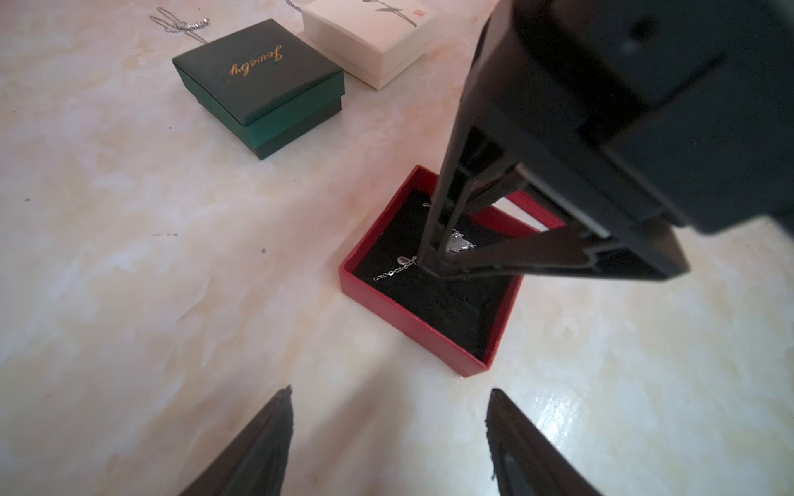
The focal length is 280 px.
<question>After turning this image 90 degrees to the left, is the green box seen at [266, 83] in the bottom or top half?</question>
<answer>bottom</answer>
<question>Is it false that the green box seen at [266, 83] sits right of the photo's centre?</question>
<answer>yes</answer>
